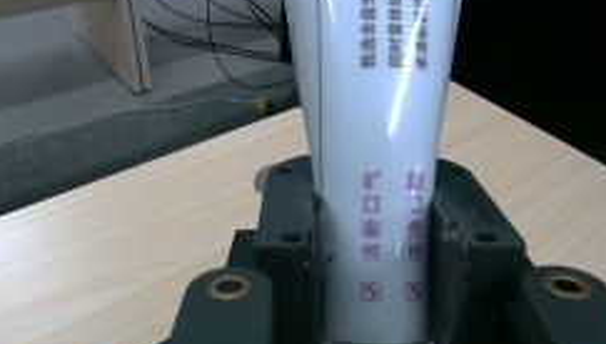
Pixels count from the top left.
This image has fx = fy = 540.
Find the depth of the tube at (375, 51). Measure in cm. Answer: approx. 8.6 cm
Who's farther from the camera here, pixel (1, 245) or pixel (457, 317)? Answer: pixel (1, 245)
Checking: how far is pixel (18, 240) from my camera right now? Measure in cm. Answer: approx. 38.1 cm
